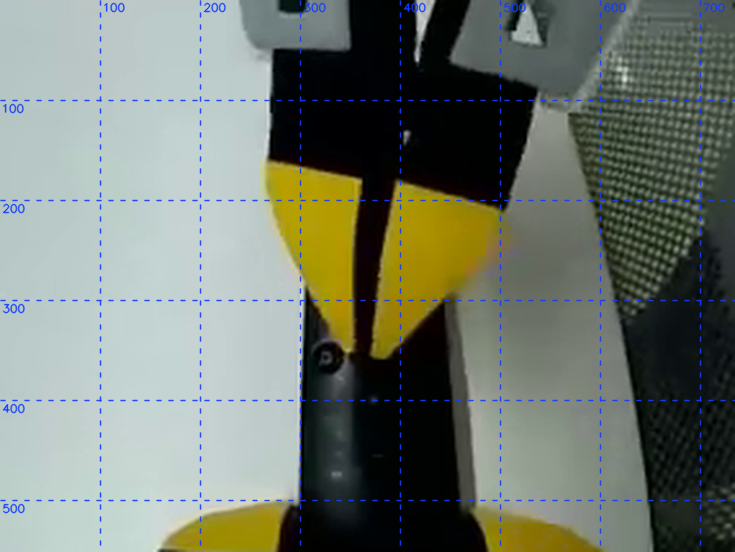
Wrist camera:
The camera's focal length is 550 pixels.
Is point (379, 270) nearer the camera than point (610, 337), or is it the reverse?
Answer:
Of point (379, 270) and point (610, 337), the one in front from the camera's view is point (379, 270).
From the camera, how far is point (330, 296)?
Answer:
Point (330, 296) is at a depth of 130 millimetres.
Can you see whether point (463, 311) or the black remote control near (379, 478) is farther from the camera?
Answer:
Of the two, point (463, 311) and the black remote control near (379, 478), the farther is point (463, 311).
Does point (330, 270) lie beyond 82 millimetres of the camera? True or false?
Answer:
True.
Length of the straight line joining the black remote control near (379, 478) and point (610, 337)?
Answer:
In the real scene, the black remote control near (379, 478) and point (610, 337) are separated by 82 millimetres, point to point.
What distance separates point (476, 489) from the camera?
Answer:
The estimated depth of point (476, 489) from the camera is 132 millimetres.
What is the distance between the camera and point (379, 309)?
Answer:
Measured from the camera, point (379, 309) is 127 millimetres away.
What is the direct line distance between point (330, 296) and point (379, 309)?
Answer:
Measured point to point, point (330, 296) and point (379, 309) are 12 millimetres apart.
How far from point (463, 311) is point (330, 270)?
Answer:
The vector from point (330, 270) to point (463, 311) has a length of 51 millimetres.
